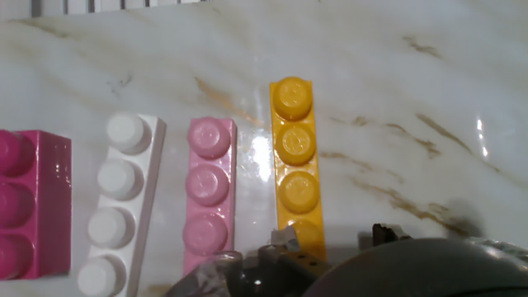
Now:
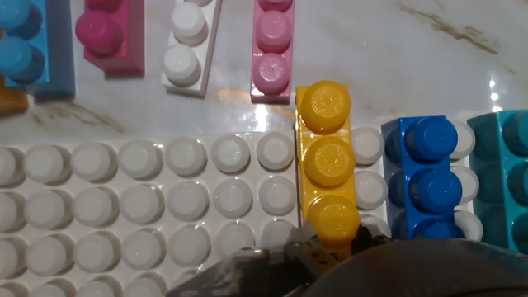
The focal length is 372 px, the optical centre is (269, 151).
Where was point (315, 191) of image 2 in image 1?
moved
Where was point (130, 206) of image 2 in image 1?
out of view
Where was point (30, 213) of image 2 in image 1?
out of view
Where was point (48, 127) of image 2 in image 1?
out of view
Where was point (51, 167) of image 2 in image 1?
out of view
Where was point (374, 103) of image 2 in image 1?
out of view
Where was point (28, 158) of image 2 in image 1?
out of view
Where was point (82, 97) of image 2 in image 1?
out of view
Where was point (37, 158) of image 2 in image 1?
out of view
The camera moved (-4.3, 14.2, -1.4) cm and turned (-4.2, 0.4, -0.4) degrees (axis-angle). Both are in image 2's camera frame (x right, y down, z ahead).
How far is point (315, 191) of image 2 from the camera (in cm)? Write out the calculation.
Match in image 1: it moved, so can't triangulate
Depth by eye ≈ 19.8 cm
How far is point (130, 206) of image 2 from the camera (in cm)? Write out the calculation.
Match in image 1: out of view, so can't triangulate
Depth by eye ≈ 24.5 cm
